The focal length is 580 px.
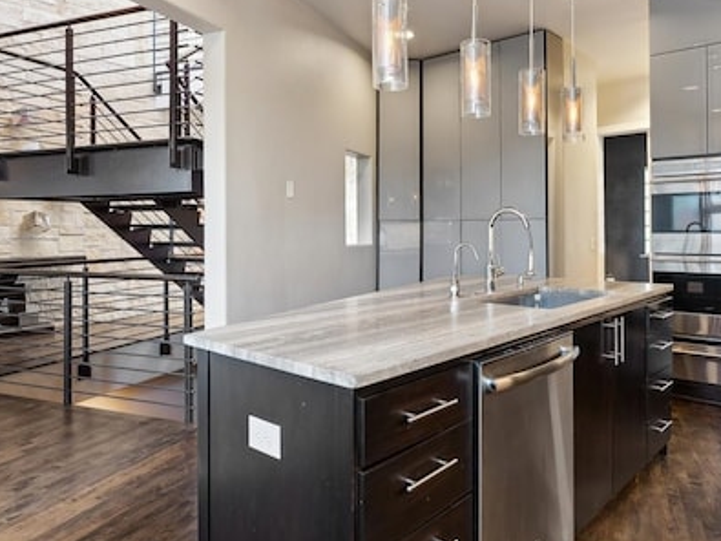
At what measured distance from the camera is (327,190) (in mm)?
5165

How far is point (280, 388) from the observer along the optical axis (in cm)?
147

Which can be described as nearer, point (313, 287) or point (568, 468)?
point (568, 468)

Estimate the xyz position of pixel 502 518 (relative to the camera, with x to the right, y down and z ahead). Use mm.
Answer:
(424, 730, 1718)

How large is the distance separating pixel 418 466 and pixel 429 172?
4721mm

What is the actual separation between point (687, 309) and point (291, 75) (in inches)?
137

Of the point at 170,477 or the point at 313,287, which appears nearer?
the point at 170,477

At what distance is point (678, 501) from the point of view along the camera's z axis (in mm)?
2548

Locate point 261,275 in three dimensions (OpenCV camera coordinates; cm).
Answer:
(-71, 3, 431)

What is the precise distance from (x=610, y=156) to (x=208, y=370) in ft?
19.9

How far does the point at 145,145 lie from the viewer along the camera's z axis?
4.41m

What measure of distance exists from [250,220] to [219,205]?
0.99 ft

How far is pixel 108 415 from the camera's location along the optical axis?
410 cm

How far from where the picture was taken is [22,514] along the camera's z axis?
8.80 ft

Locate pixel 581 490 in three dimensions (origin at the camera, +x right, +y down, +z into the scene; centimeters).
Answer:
(83, 82, 215)

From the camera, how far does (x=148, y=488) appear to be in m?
2.87

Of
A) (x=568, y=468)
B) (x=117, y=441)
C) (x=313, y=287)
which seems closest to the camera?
(x=568, y=468)

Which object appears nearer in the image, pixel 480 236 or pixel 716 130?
pixel 716 130

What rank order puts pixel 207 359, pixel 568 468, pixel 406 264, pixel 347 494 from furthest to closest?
pixel 406 264 → pixel 568 468 → pixel 207 359 → pixel 347 494

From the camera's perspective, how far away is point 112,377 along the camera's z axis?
5.62m

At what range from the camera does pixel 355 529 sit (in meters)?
1.31

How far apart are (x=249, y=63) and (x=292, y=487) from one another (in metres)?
3.40

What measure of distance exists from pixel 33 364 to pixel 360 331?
502cm
